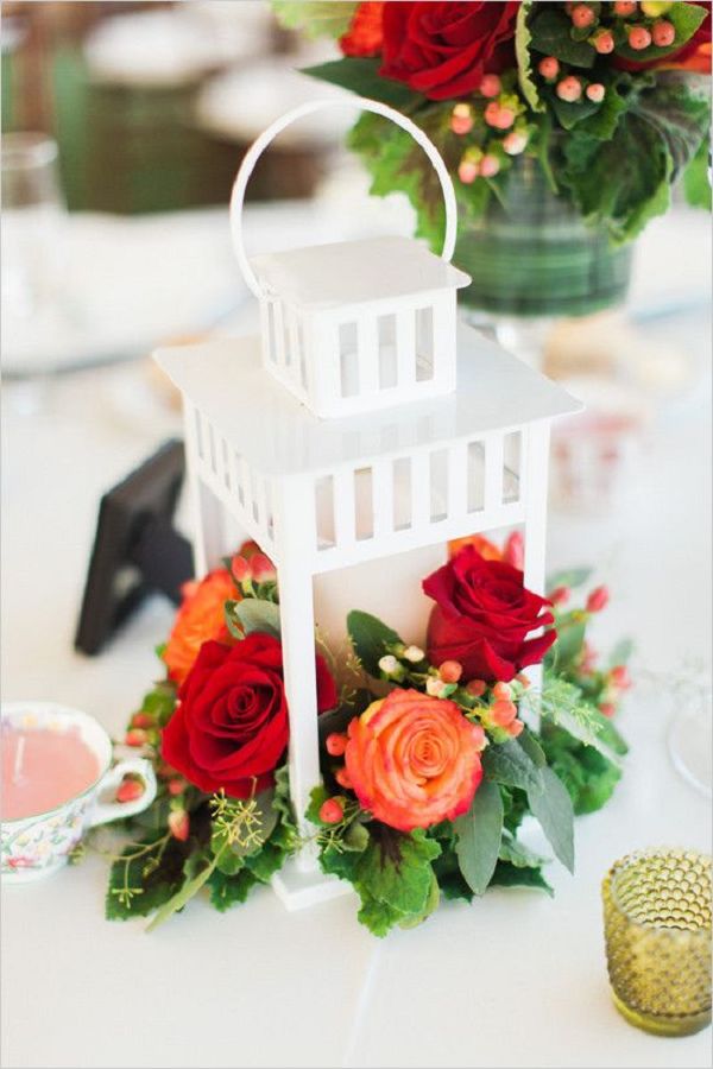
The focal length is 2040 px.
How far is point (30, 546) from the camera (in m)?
1.166
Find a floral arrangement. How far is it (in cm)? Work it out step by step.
Pixel: (379, 744)
Endpoints: (119, 797), (625, 687)
Apparent size = √((625 - 119)² + (797 - 687)²) = 518 px
True size ≈ 22.0 cm
Depth = focal length × true size / apparent size = 2040 × 22.0 / 518 = 86.6 cm
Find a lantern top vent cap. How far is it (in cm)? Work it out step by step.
Pixel: (355, 273)
Endpoints: (258, 276), (462, 271)
Apparent size = √((462 - 258)² + (276 - 271)²) = 204 px
True size ≈ 8.6 cm
Depth = focal length × true size / apparent size = 2040 × 8.6 / 204 = 86.0 cm
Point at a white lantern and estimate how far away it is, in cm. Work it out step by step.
Pixel: (364, 444)
Endpoints: (292, 908), (393, 112)
Apparent size = √((393 - 292)² + (908 - 112)²) = 802 px
True size ≈ 33.8 cm
Depth = focal length × true size / apparent size = 2040 × 33.8 / 802 = 86.0 cm
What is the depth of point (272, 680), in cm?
85.5
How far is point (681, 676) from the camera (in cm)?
101.2
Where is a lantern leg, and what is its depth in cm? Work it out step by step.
Pixel: (536, 519)
Endpoints: (536, 688), (538, 424)
Apparent size = √((538 - 536)² + (688 - 424)²) = 264 px
True size ≈ 11.4 cm
Depth = focal length × true size / apparent size = 2040 × 11.4 / 264 = 88.1 cm
